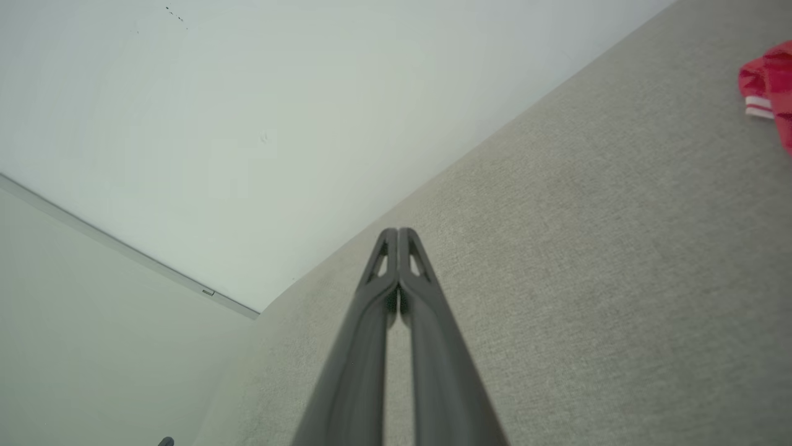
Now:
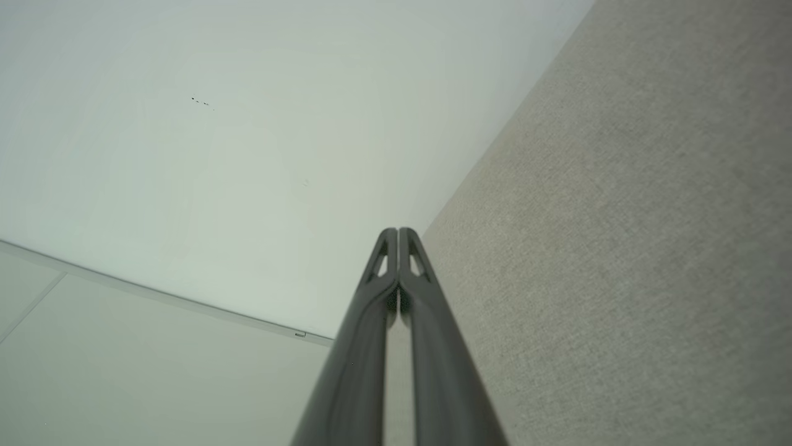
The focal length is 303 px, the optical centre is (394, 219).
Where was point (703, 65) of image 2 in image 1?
[652, 153]
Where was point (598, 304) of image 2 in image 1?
[522, 320]
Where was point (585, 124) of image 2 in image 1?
[548, 169]
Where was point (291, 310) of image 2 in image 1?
[204, 264]
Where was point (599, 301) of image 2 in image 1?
[523, 317]
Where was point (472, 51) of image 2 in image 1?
[465, 69]
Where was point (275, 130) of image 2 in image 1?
[247, 71]
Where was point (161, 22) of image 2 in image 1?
out of view
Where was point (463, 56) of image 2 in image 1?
[456, 71]
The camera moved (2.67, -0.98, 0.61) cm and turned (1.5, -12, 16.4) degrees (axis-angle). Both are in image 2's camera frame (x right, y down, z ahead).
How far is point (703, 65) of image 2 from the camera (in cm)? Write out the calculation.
Match in image 1: (652, 153)
Lens distortion: too large to triangulate
Depth by eye ≈ 17.5 cm
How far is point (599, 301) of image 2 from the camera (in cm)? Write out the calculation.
Match in image 1: (523, 317)
Lens distortion: small
Corrected for the turn = (523, 317) rotated by (-1.5, 12, -16.4) degrees = (636, 283)
Disparity in x = 636 − 599 = 37 px
Pixels from centre = 636 − 394 = 242 px
Depth = (focal length × move right − pixels from centre × move ahead) / disparity = (303 × 2.67 − 242 × 0.61) / 37 = (809.01 − 147.62) / 37 = 661.39 / 37 = 17.9 cm
